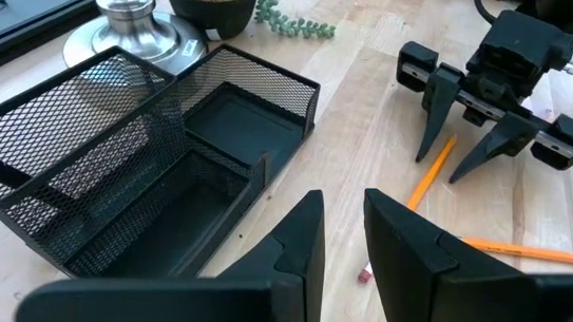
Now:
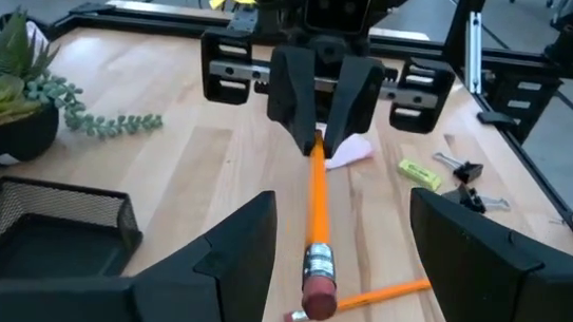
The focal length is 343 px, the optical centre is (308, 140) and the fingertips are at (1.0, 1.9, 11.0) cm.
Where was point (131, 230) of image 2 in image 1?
[311, 119]
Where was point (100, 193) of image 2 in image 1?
[296, 79]
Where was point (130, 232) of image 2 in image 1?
[310, 121]
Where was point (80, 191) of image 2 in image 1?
[279, 72]
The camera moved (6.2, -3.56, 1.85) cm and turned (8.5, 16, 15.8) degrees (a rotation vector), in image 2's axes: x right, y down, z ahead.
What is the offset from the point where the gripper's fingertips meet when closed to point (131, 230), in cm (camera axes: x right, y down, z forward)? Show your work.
Match in image 1: (311, 119)
Lens distortion: small
Without the rotation = (311, 119) rotated by (-8.5, -16, -15.8) degrees = (215, 183)
Shift in x = 215 - 131 = 84 px
Pixels from centre = 215 - 308 = -93 px
Depth = (focal length · move right - pixels from centre · move ahead) / shift = (343 · 6.2 - (-93) · 1.85) / 84 = (2126.6 - (-172.05)) / 84 = 2298.65 / 84 = 27.4 cm
Right of the camera ≈ -14.3 cm
Down from the camera ≈ 7.3 cm
From the fingertips = (right, down, depth) - fingertips = (-14.3, 7.3, 27.4) - (1.0, 1.9, 11.0) = (-15.3, 5.4, 16.4) cm
Between the fingers? no
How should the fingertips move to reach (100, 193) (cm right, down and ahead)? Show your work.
Match in image 1: (296, 79)
Lens distortion: small
Without the rotation = (296, 79) rotated by (-8.5, -16, -15.8) degrees = (188, 148)
Shift in x = 188 - 100 = 88 px
Pixels from centre = 188 - 308 = -120 px
Depth = (focal length · move right - pixels from centre · move ahead) / shift = (343 · 6.2 - (-120) · 1.85) / 88 = (2126.6 - (-222)) / 88 = 2348.6 / 88 = 26.7 cm
Right of the camera ≈ -16.4 cm
Down from the camera ≈ 4.2 cm
From the fingertips = (right, down, depth) - fingertips = (-16.4, 4.2, 26.7) - (1.0, 1.9, 11.0) = (-17.4, 2.3, 15.7) cm
Between the fingers? no
